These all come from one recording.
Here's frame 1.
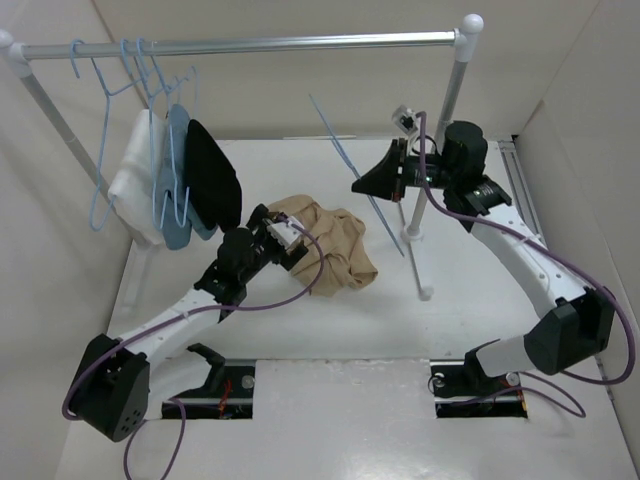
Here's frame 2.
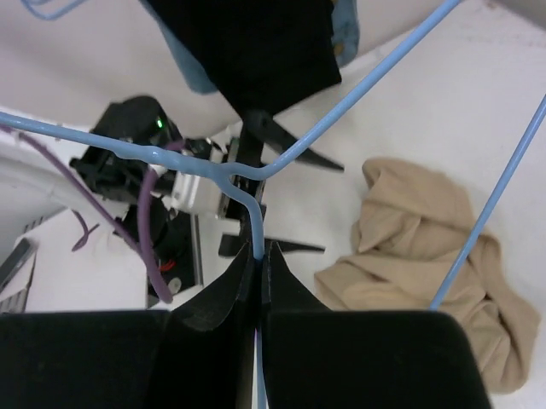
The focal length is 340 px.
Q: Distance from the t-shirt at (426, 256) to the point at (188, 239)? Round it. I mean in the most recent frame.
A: 43 cm
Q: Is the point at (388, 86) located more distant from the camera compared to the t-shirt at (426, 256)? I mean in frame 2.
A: Yes
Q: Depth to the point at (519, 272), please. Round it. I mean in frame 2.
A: 39 cm
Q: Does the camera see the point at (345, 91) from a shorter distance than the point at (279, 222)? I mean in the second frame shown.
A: No
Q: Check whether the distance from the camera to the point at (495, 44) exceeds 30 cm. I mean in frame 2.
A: Yes
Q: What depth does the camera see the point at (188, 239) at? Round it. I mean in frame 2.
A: 65 cm
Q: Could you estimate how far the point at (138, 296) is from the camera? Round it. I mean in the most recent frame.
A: 64 cm
